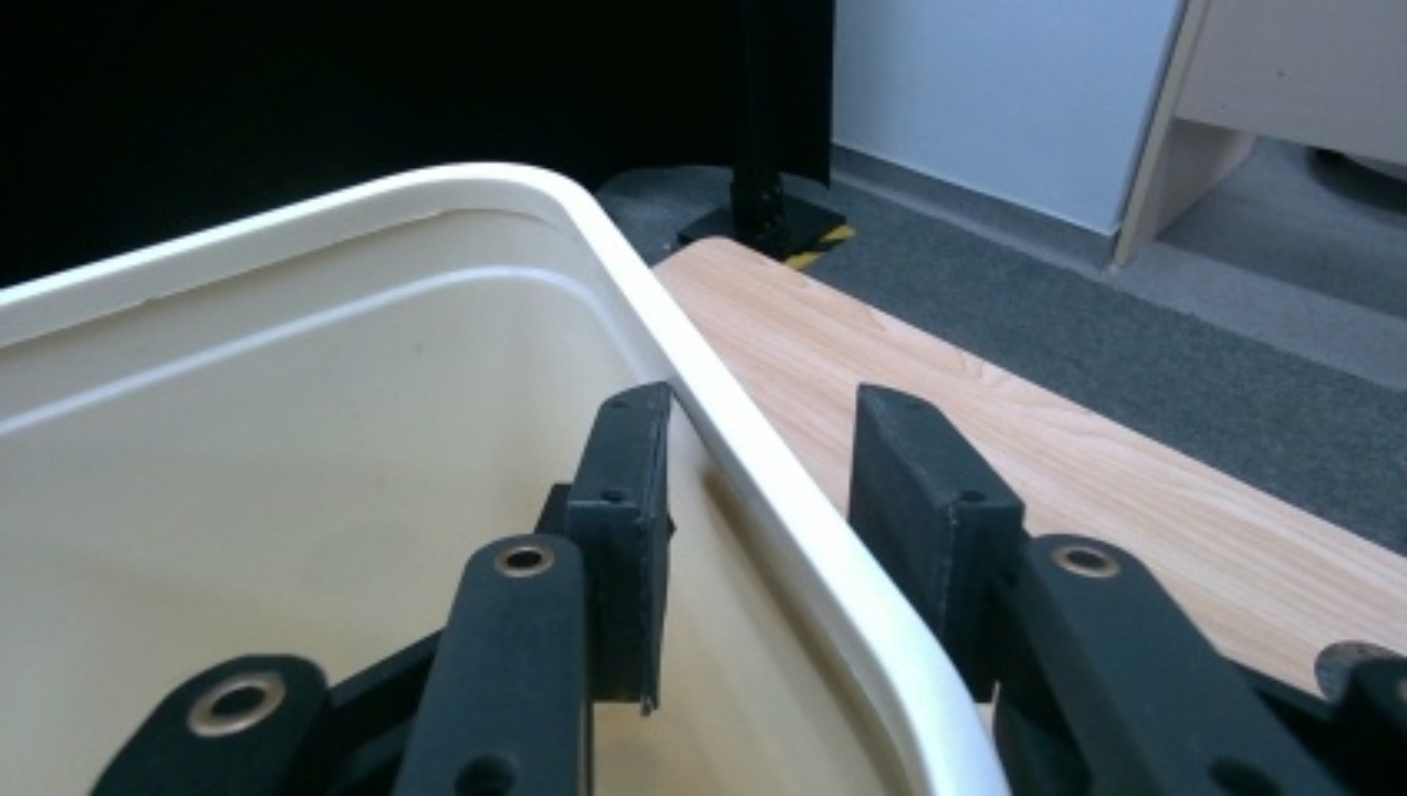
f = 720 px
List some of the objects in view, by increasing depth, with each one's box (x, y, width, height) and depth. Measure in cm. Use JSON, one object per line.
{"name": "white cabinet", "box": [833, 0, 348, 235], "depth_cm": 138.6}
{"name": "black metal stand", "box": [680, 0, 166, 259], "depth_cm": 161.5}

